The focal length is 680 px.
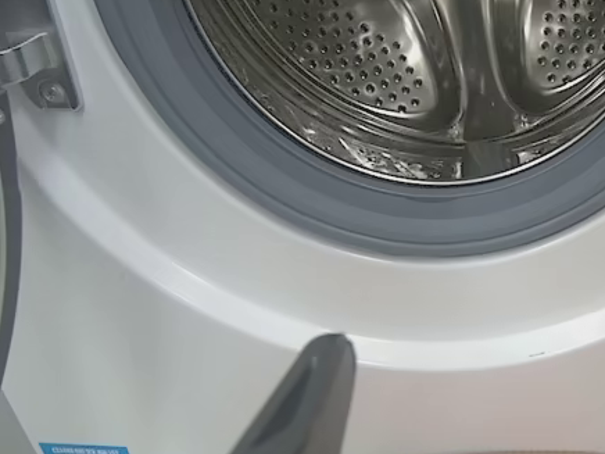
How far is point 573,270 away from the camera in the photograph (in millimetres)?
444

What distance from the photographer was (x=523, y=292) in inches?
18.32

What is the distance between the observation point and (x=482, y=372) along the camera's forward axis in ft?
1.59

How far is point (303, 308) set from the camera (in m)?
0.51

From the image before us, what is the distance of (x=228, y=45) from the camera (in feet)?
1.58

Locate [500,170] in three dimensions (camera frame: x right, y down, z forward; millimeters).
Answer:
(136, -41, 458)

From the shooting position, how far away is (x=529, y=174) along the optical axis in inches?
16.99

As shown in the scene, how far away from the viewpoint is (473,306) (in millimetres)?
483

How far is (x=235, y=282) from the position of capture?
508 mm

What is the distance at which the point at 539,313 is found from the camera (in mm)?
465

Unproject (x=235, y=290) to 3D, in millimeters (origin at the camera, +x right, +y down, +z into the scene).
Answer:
(-45, 47, 509)

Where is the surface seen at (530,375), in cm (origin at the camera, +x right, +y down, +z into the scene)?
(17.0, 11.2, 48.1)
